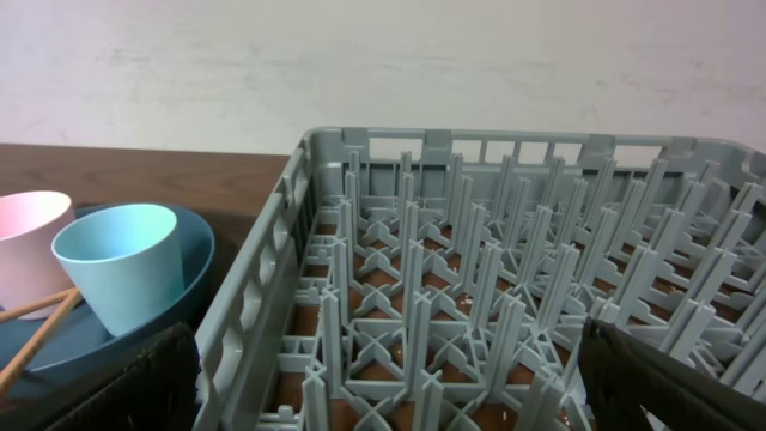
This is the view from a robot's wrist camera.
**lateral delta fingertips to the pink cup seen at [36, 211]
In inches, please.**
10.9 inches to the left

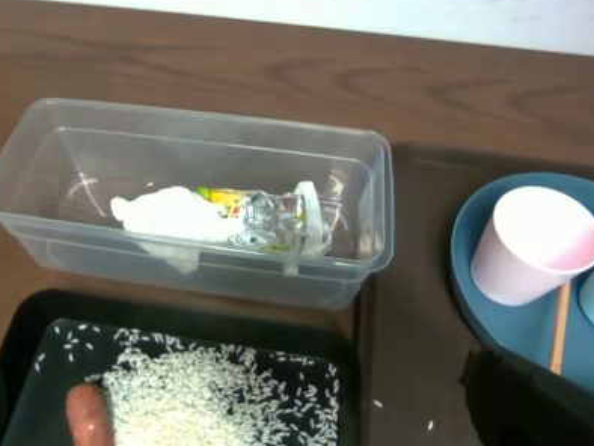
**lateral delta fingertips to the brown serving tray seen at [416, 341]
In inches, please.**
6.0 inches to the right

